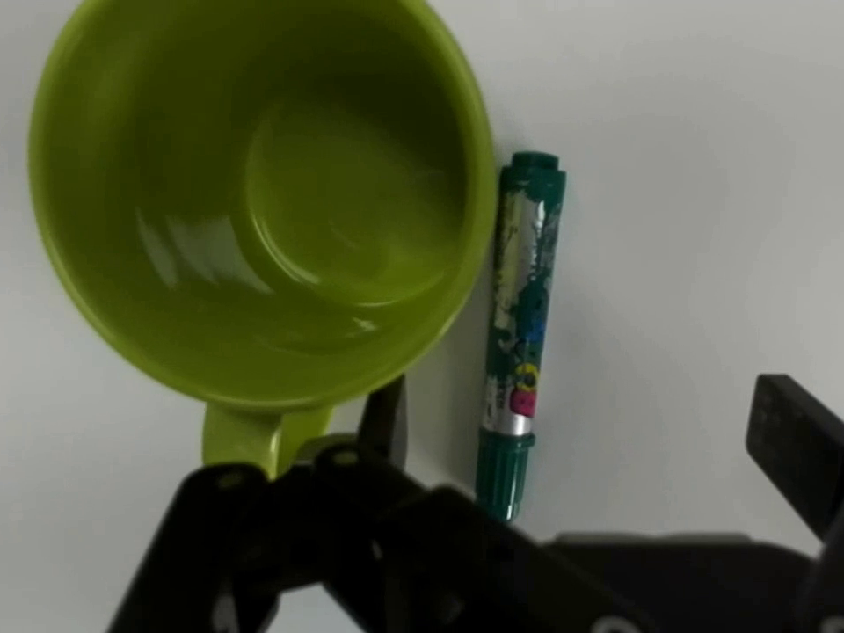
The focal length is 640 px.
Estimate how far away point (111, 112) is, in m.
0.152
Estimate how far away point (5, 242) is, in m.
0.221
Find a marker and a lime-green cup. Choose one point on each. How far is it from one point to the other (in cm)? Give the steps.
Marker: at (521, 298), depth: about 19.6 cm
Lime-green cup: at (274, 210), depth: about 20.4 cm
Gap in the image plane: about 8.2 cm
Depth gap = 20.4 - 19.6 = 0.8 cm
Distance = sqrt(gap in the image plane^2 + depth gap^2) = sqrt(8.2^2 + 0.8^2) = 8.2 cm
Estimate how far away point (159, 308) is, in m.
0.156
